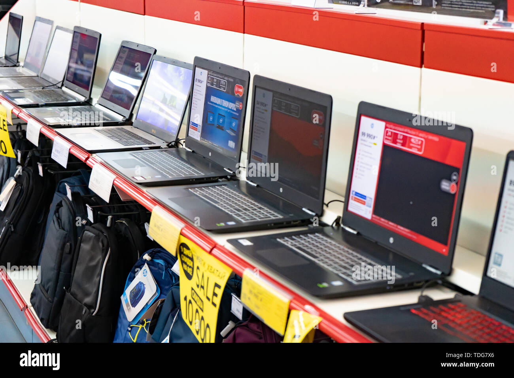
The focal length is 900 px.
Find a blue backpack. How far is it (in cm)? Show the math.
Location: (164, 285)
Opposite edges: (123, 341), (165, 250)
Apparent size = sqrt((165 - 123)^2 + (341 - 250)^2) = 100 px
Physical size: about 25.8 cm
Depth = focal length * physical size / apparent size = 900 * 25.8 / 100 = 232.2 cm
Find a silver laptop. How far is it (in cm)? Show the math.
Location: (148, 115)
Opposite edges: (89, 151), (192, 73)
Apparent size = sqrt((192 - 89)^2 + (151 - 73)^2) = 129 px
Physical size: about 35.7 cm
Depth = focal length * physical size / apparent size = 900 * 35.7 / 129 = 249.1 cm
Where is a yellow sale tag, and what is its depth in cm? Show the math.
Location: (200, 289)
Opposite edges: (194, 243), (206, 342)
Apparent size = sqrt((206 - 194)^2 + (342 - 243)^2) = 100 px
Physical size: about 20.1 cm
Depth = focal length * physical size / apparent size = 900 * 20.1 / 100 = 180.9 cm
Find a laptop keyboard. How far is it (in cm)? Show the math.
Location: (332, 256)
Opposite edges: (277, 238), (401, 277)
Apparent size = sqrt((401 - 277)^2 + (277 - 238)^2) = 130 px
Physical size: about 24.8 cm
Depth = focal length * physical size / apparent size = 900 * 24.8 / 130 = 171.7 cm
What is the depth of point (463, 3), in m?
1.725
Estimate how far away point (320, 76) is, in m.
2.088
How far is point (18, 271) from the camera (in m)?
3.014
